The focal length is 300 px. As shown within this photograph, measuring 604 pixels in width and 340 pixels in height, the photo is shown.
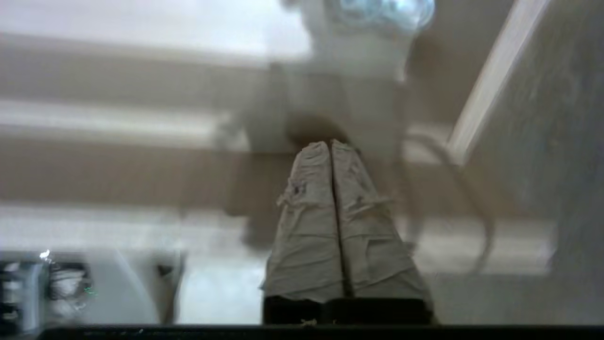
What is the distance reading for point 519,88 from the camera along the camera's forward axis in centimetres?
31.3

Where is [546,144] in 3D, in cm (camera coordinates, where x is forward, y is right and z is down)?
(27.8, 22.2, -2.5)

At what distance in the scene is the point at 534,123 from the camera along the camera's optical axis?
0.960ft

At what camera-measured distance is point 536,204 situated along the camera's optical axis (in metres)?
0.283

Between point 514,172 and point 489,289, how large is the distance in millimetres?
136

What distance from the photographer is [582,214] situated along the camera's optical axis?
0.242m

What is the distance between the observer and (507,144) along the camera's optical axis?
322 mm

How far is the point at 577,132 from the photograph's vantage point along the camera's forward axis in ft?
0.822

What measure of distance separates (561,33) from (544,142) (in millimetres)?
97

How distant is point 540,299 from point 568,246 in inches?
2.33

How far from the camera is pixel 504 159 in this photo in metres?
0.322

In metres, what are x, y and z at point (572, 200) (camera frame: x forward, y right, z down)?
(0.251, 0.222, 0.024)

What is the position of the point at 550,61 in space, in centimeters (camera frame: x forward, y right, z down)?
(27.8, 22.5, -10.1)

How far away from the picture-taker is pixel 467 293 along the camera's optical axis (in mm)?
377

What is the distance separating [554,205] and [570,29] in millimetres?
152

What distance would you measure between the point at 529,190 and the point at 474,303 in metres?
0.156

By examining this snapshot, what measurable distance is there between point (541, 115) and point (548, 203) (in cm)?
8.2

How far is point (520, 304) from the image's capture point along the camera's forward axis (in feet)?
0.973
